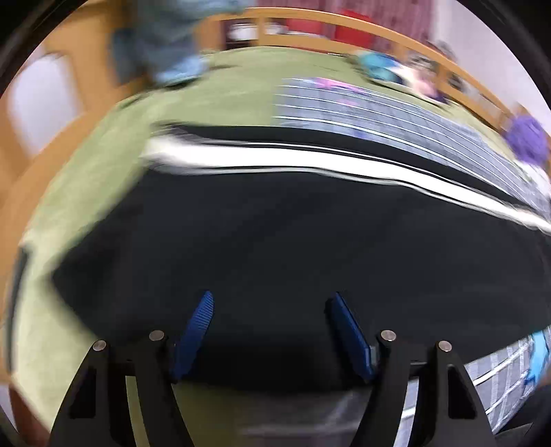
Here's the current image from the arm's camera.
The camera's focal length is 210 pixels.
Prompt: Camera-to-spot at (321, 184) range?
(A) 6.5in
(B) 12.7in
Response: (A) 6.5in

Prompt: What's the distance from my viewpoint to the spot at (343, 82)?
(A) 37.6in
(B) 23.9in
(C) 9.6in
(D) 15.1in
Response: (D) 15.1in

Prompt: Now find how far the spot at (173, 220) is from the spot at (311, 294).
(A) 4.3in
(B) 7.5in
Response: (A) 4.3in

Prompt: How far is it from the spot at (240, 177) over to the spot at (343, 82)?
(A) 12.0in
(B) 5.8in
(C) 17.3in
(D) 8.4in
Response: (C) 17.3in

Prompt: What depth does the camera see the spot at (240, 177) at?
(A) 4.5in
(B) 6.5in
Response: (B) 6.5in

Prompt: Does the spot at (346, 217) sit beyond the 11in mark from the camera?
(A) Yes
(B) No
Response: (B) No

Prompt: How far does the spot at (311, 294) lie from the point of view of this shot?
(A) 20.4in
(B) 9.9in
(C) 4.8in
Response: (C) 4.8in

